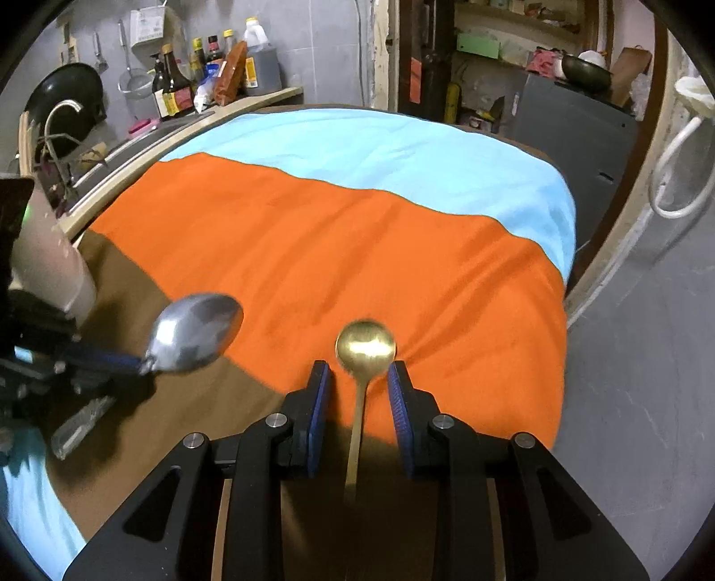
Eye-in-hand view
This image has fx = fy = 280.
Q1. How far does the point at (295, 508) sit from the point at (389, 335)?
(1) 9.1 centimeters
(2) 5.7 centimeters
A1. 1

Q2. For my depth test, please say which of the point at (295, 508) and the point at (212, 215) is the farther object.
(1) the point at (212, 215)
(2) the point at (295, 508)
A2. 1

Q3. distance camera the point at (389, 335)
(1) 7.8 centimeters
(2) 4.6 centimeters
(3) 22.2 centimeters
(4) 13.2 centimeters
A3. 4

